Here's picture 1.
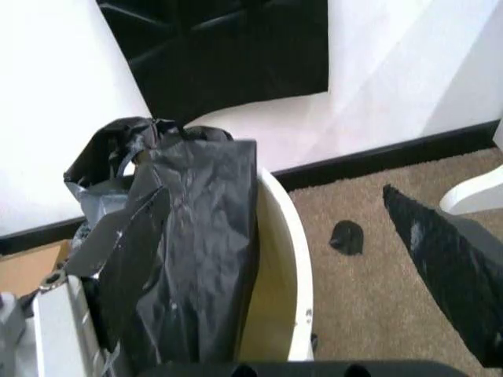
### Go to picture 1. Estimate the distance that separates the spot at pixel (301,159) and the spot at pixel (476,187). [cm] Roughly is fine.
31 cm or so.

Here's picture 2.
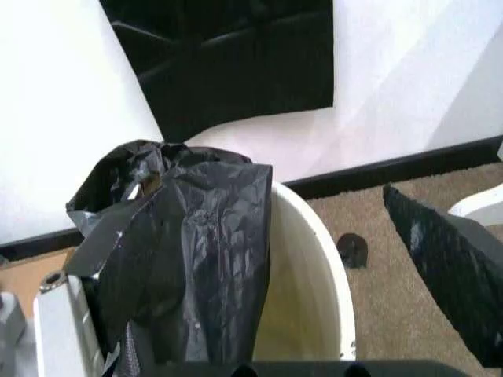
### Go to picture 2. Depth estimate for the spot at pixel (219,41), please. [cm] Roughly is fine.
Approximately 37 cm.

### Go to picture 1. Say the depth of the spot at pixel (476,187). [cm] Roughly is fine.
It's roughly 44 cm from the lens.

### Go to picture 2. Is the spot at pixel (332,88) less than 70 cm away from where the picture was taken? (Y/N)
Y

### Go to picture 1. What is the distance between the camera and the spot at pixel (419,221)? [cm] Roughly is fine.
The depth is 10 cm.

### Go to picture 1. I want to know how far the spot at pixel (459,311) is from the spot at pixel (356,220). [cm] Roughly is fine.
Roughly 46 cm.

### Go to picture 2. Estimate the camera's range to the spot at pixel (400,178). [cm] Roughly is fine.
About 55 cm.

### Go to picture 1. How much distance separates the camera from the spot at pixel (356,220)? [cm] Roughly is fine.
That's 51 cm.

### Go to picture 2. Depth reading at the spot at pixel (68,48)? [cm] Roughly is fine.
41 cm or so.

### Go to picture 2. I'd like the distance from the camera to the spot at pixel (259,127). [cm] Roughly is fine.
It's roughly 49 cm from the lens.

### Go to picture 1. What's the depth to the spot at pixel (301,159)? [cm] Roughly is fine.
Approximately 55 cm.

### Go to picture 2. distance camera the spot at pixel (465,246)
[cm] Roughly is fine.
Estimated at 8 cm.

